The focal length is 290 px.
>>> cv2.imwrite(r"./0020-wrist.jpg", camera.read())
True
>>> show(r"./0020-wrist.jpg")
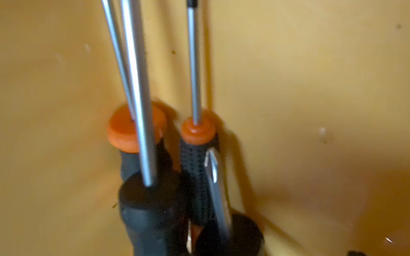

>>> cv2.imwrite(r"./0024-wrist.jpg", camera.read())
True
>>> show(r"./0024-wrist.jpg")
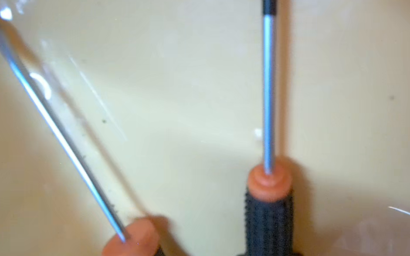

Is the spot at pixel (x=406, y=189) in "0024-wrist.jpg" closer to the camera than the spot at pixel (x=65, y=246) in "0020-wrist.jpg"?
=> Yep.
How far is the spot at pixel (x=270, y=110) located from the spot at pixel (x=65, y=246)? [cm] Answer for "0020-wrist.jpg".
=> 8.5 cm.
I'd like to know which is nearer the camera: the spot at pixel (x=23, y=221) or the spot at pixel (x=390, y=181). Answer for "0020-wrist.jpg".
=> The spot at pixel (x=390, y=181).
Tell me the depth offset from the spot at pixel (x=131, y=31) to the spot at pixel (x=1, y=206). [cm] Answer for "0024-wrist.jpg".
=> 2.4 cm.
